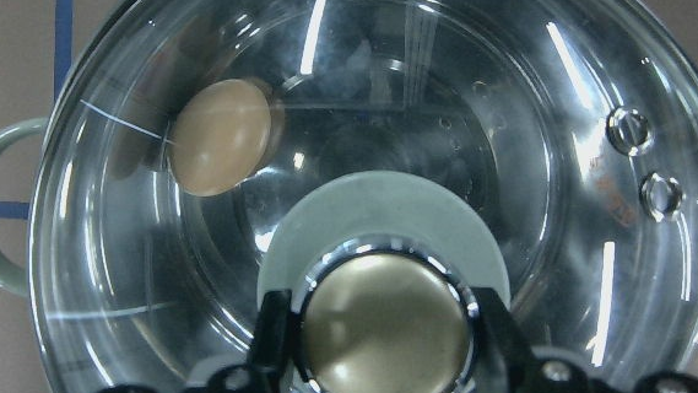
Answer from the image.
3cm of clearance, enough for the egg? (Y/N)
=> N
